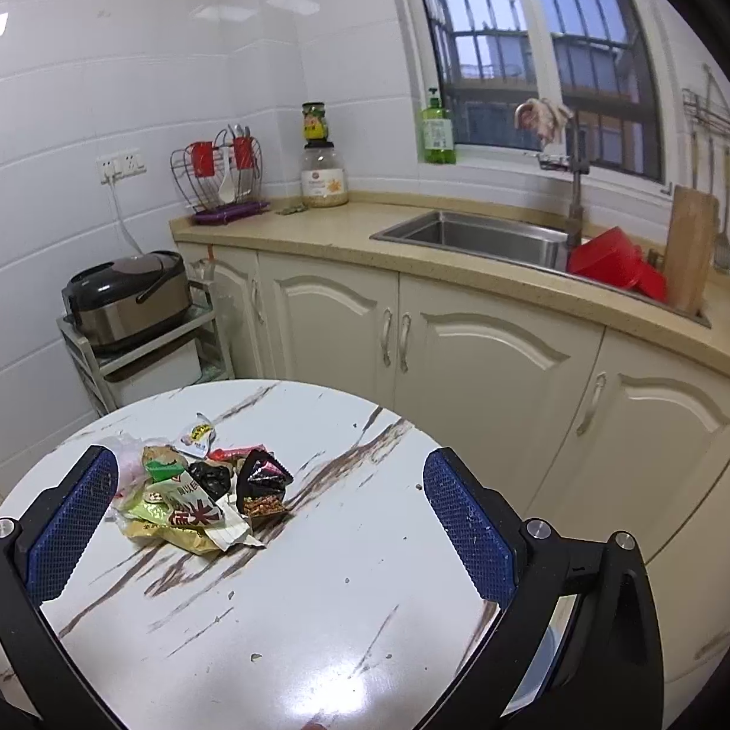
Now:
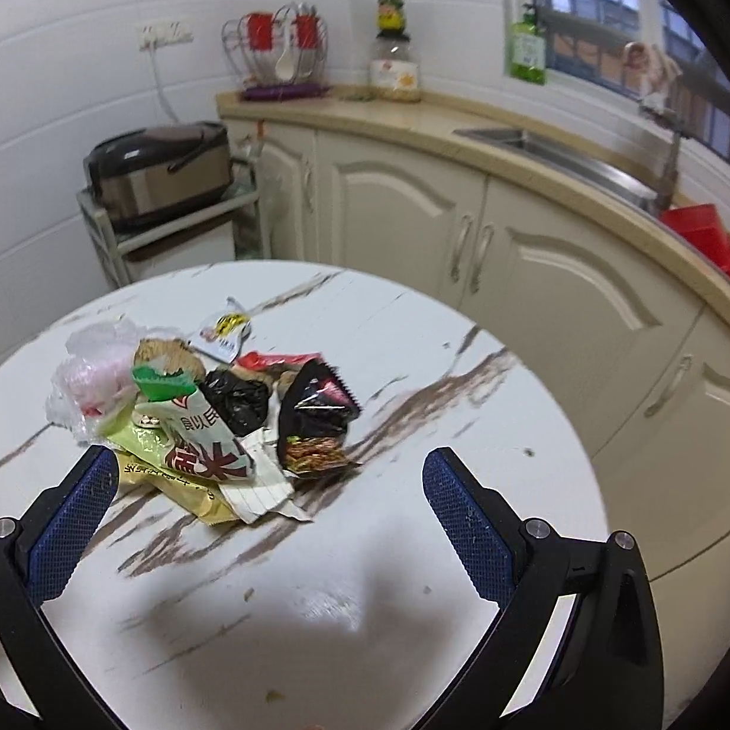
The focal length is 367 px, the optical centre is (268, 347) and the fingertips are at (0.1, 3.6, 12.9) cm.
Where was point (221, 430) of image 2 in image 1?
[201, 493]
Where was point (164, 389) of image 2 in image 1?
[165, 472]
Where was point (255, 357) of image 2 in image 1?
[220, 452]
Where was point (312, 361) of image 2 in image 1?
[254, 450]
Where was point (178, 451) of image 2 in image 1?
[176, 513]
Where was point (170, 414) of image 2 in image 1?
[169, 488]
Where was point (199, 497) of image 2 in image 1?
[192, 538]
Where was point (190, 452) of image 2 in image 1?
[184, 511]
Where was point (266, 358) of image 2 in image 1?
[227, 452]
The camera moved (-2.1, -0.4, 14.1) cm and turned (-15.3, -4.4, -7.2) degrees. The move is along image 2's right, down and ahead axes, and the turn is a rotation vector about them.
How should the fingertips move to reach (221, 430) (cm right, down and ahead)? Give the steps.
Same point in image 1: (201, 493)
Lens distortion: too large to triangulate
Depth ≈ 17.0 cm
Right of the camera ≈ -2.2 cm
Down from the camera ≈ 4.0 cm
Offset = (right, down, depth) - fingertips = (-2.2, 4.0, 17.0) - (0.1, 3.6, 12.9) = (-2.3, 0.4, 4.1) cm
Would closing now pinch that exact spot? no
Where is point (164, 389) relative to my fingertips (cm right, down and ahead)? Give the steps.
Same point in image 1: (165, 472)
Lens distortion: too large to triangulate
Depth ≈ 16.8 cm
Right of the camera ≈ -4.9 cm
Down from the camera ≈ 2.0 cm
Offset = (right, down, depth) - fingertips = (-4.9, 2.0, 16.8) - (0.1, 3.6, 12.9) = (-5.0, -1.6, 3.9) cm
Would closing now pinch that exact spot? no
